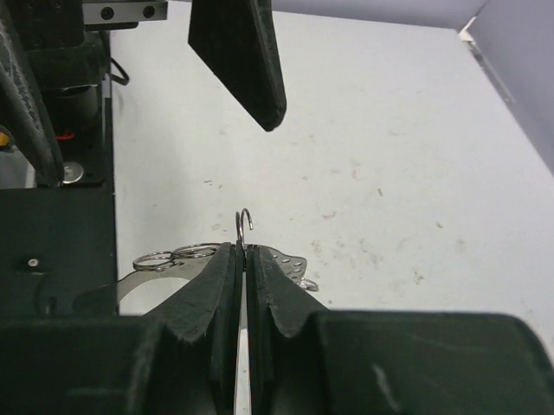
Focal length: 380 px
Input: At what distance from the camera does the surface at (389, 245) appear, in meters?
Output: It's roughly 0.488 meters from the lens.
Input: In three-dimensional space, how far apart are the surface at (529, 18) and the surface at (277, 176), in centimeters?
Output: Roughly 61.7 centimeters in a straight line.
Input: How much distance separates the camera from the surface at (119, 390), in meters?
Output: The depth is 0.030 meters.
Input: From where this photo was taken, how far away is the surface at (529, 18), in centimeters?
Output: 73.0 centimeters, roughly.
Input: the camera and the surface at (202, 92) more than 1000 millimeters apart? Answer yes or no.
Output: No
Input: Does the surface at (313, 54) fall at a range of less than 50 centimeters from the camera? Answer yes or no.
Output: No
